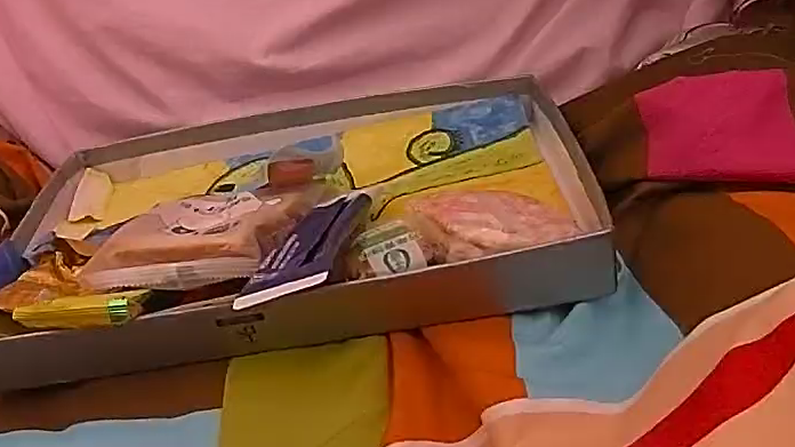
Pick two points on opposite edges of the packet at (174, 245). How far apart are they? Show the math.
Physical size ~ 10.6 cm
Opposite edges: (90, 260), (292, 226)
Size in pixels = sqrt((292 - 90)**2 + (260 - 226)**2) = 205 px
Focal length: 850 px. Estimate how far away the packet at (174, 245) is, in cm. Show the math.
Distance = focal length * physical size / size in pixels = 850 * 10.6 / 205 = 44.0 cm
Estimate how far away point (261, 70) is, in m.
0.609
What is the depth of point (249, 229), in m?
0.409
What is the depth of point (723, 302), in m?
0.326
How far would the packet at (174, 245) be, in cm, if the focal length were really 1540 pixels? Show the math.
Distance = focal length * physical size / size in pixels = 1540 * 10.6 / 205 = 79.6 cm
